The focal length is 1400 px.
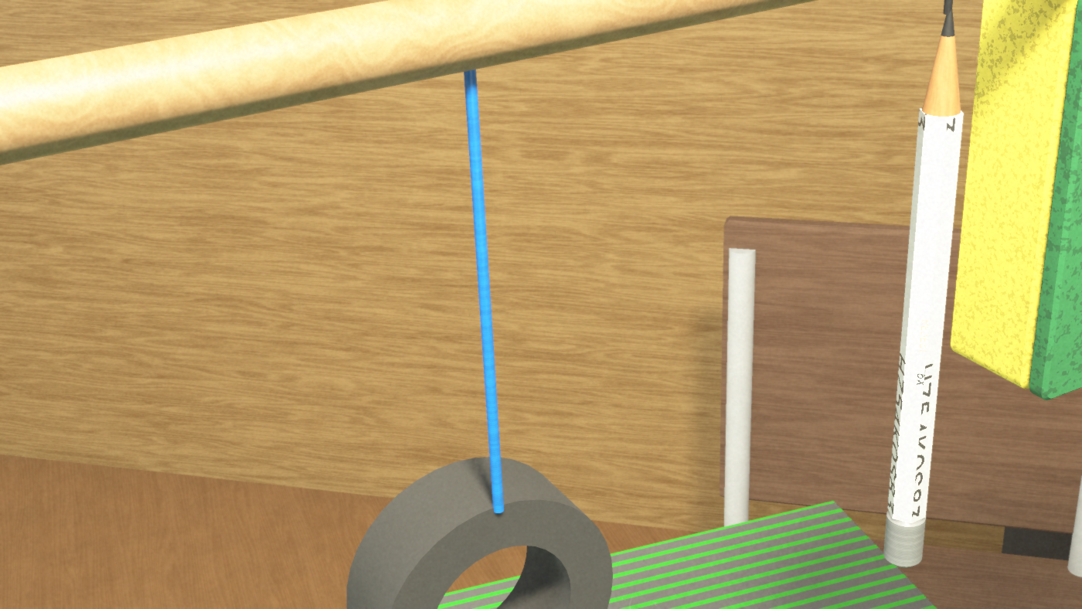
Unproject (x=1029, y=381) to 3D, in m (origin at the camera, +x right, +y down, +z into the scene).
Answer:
(0.124, 0.020, 0.355)

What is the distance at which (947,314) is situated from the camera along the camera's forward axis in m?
1.449

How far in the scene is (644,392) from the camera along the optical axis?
232.6cm

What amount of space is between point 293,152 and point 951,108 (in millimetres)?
2073

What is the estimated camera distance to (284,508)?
99.88 inches

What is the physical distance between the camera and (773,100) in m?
2.055

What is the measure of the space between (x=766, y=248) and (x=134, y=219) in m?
1.351

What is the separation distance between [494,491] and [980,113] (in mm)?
164

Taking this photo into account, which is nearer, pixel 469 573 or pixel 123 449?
pixel 469 573

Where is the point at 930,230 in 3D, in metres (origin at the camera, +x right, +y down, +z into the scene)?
(0.084, -0.016, 0.303)

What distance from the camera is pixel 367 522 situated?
248.8 centimetres

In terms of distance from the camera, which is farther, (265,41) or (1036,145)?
(1036,145)

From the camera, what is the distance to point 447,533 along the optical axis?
26.8 cm

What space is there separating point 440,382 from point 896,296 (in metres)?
1.116

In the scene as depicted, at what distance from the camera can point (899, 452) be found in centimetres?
32.9

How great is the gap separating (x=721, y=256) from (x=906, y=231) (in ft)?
2.503

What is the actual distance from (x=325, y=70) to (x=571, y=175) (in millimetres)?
1983

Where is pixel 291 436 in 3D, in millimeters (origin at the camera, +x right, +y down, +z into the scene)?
(-455, 241, 2551)

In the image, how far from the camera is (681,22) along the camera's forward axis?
247 millimetres

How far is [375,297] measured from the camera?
237.6 cm

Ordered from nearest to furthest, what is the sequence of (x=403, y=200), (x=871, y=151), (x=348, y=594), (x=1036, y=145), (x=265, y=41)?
(x=265, y=41), (x=348, y=594), (x=1036, y=145), (x=871, y=151), (x=403, y=200)

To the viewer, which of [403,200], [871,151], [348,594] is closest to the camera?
[348,594]

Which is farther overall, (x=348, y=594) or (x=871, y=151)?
(x=871, y=151)
